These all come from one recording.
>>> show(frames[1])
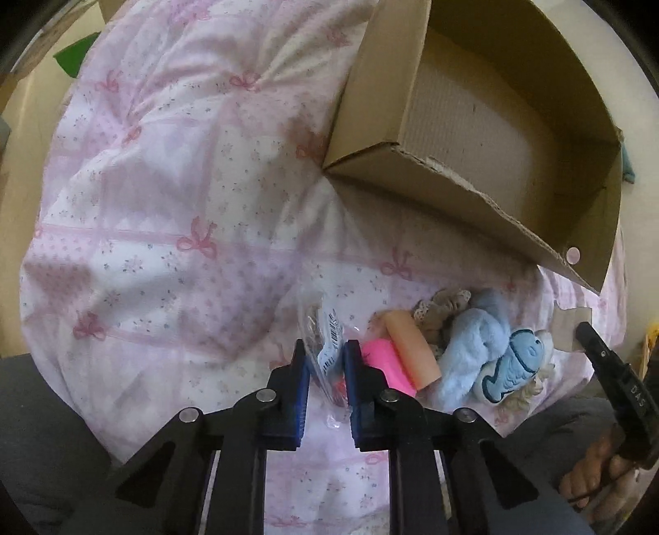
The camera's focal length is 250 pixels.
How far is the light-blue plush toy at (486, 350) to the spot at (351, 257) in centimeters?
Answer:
10.5
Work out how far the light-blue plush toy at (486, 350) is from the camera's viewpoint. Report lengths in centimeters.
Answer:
13.3
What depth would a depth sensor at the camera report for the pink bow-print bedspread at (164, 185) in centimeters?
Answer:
11.0
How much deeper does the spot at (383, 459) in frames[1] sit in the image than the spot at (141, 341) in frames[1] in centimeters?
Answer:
2.8
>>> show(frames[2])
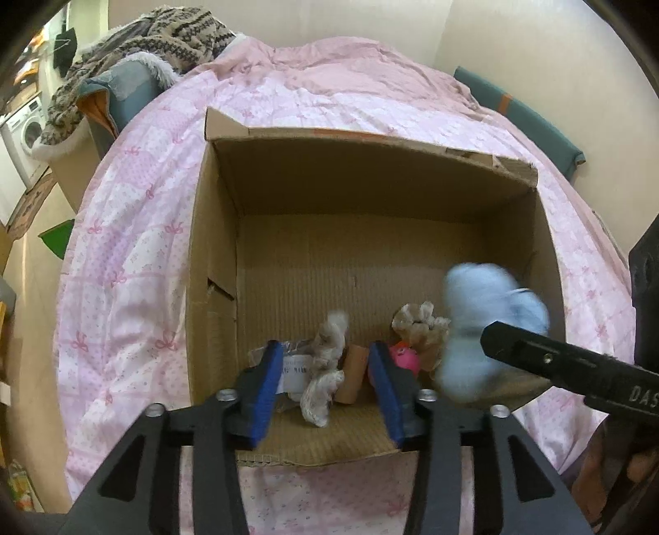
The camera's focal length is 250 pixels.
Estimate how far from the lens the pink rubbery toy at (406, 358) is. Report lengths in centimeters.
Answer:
18.2
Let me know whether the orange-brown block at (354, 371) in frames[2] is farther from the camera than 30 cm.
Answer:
no
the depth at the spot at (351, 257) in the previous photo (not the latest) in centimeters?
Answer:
14.9
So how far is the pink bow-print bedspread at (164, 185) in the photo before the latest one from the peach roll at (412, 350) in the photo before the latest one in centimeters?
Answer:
16.7
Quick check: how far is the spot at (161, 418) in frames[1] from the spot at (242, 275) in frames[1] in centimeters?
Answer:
9.8
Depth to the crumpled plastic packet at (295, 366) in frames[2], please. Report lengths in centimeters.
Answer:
19.5
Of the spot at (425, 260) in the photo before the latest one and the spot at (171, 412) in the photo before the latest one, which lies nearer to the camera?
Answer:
spot at (171, 412) in the photo before the latest one
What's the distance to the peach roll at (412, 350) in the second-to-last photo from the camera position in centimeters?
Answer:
13.8
